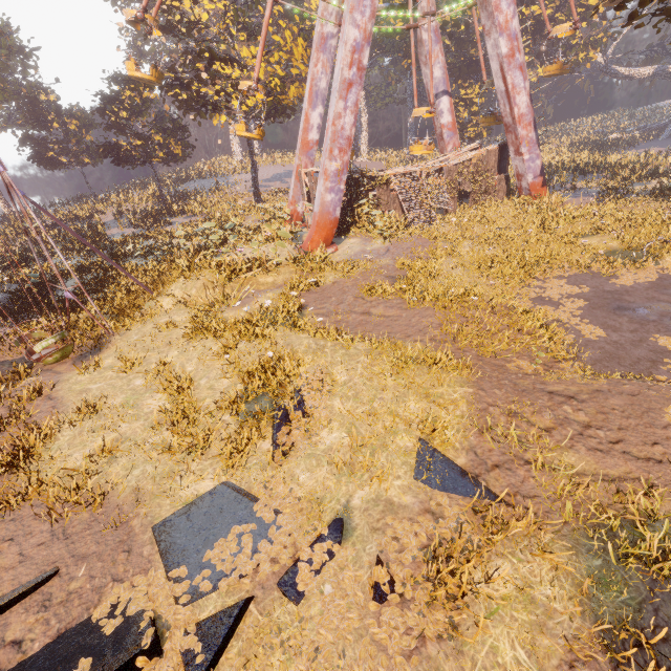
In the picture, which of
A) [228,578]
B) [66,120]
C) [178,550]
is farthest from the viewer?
[66,120]

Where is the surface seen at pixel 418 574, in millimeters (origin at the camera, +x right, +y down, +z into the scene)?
(1092, 3124, 4395)

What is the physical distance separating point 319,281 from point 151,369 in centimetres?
689

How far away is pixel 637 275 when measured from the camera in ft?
41.2

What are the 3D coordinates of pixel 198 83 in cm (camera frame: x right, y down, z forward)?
(-1028, -1894, 2520)

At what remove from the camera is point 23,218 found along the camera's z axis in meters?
39.6

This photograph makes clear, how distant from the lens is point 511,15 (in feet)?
56.9

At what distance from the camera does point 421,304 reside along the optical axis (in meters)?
11.1

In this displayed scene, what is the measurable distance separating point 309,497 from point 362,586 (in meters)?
1.64

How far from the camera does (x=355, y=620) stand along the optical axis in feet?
13.2

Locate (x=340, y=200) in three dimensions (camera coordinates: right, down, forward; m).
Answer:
(0.26, -7.40, 18.44)

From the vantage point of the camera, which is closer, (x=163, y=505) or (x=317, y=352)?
(x=163, y=505)

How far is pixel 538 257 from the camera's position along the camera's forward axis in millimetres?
14617

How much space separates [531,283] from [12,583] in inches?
630

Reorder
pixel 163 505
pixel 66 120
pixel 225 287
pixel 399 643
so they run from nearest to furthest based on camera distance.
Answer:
pixel 399 643 < pixel 163 505 < pixel 225 287 < pixel 66 120

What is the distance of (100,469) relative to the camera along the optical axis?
275 inches

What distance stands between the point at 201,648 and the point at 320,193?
18.2m

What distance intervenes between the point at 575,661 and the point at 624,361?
24.0 feet

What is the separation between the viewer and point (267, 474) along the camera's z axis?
20.6 feet

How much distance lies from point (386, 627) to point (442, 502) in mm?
1848

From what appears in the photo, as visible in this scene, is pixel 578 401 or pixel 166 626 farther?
pixel 578 401

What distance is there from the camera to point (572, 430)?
6129 millimetres

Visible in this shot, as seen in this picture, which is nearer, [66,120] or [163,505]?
[163,505]
